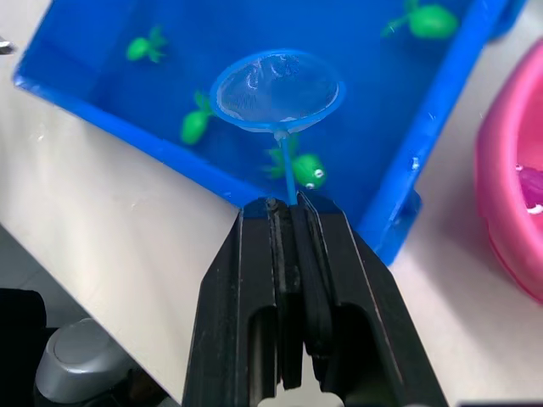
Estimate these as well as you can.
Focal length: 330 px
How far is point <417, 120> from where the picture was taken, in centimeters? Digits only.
13.2

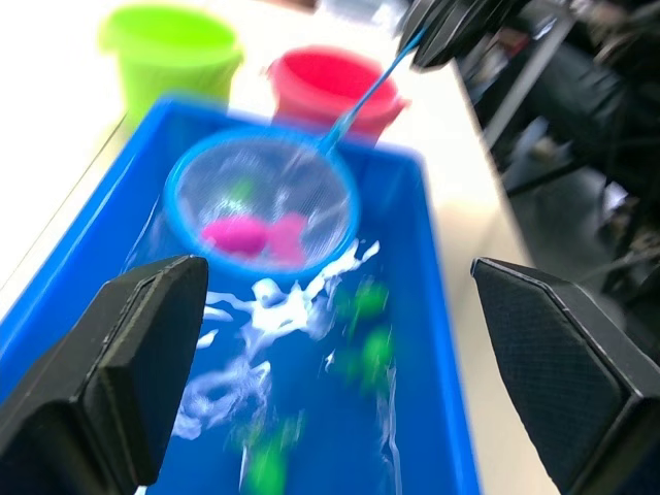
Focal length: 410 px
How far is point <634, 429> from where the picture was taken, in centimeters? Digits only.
5.5

